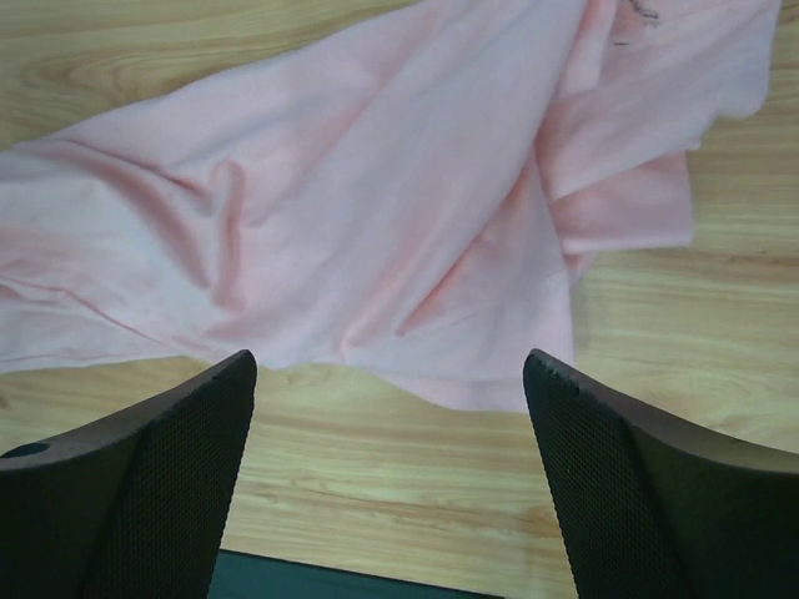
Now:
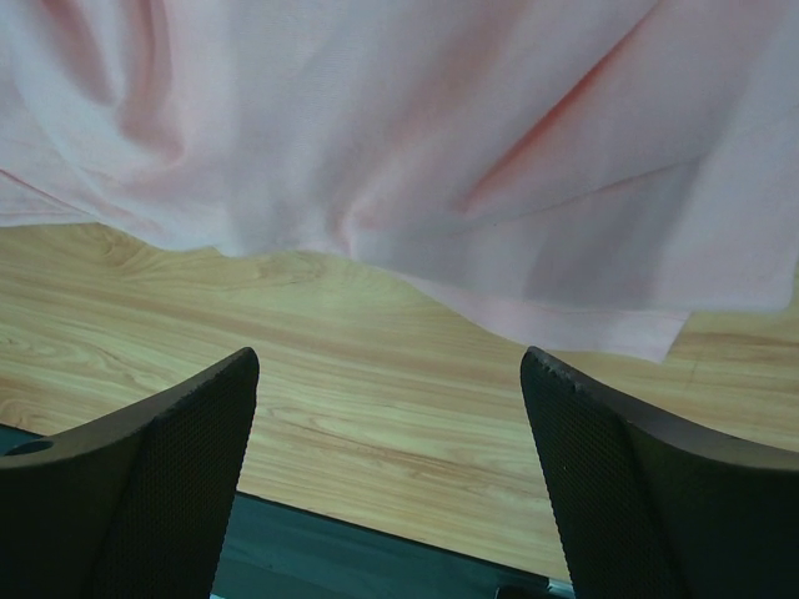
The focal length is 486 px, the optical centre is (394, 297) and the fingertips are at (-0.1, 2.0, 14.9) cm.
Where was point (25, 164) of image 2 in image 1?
[144, 322]
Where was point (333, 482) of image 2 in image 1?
[341, 536]
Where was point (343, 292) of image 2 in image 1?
[343, 388]
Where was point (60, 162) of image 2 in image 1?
[169, 320]
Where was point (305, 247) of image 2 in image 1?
[318, 360]
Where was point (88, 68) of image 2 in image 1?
[196, 268]
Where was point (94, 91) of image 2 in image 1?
[199, 281]
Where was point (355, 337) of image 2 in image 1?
[351, 419]
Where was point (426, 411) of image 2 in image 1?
[403, 467]
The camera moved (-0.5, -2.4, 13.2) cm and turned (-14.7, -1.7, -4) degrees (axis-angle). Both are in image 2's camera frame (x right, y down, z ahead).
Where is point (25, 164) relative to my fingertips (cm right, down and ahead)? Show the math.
Same point in image 1: (144, 322)
Lens distortion: small
With the camera's turn undone = (144, 322) rotated by (14.7, 1.7, 4) degrees = (159, 179)
Parallax in x = 159 − 25 = 134 px
Pixels from centre = 159 − 394 = -235 px
Depth = (focal length × move right − pixels from centre × move ahead) / parallax = (486 × (-0.5) − (-235) × 13.2) / 134 = (-243 − (-3102)) / 134 = 2859 / 134 = 21.3 cm
Right of the camera ≈ -16.4 cm
Down from the camera ≈ -6.0 cm
From the fingertips = (right, down, depth) − fingertips = (-16.4, -6.0, 21.3) − (-0.1, 2.0, 14.9) = (-16.3, -8.0, 6.4) cm
Is that point where the fingertips would close? no
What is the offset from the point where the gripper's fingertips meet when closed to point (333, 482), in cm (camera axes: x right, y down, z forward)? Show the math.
Same point in image 1: (341, 536)
Lens distortion: small
With the camera's turn undone = (341, 536) rotated by (14.7, 1.7, 4) degrees = (348, 392)
Parallax in y = 392 − 482 = -90 px
Pixels from centre = 392 − 297 = 95 px
Depth = (focal length × move down − pixels from centre × move ahead) / parallax = (486 × (-2.4) − 95 × 13.2) / (-90) = (-1166.4 − 1254) / (-90) = -2420.4 / (-90) = 26.9 cm
Right of the camera = (x − centre x) × depth / focal length = (333 − 394) × 26.9 / 486 = -3.4 cm
Down from the camera = (y − centre y) × depth / focal length = (482 − 297) × 26.9 / 486 = 10.2 cm
From the fingertips = (right, down, depth) − fingertips = (-3.4, 10.2, 26.9) − (-0.1, 2.0, 14.9) = (-3.3, 8.2, 12.0) cm
Is that point where the fingertips would close? no
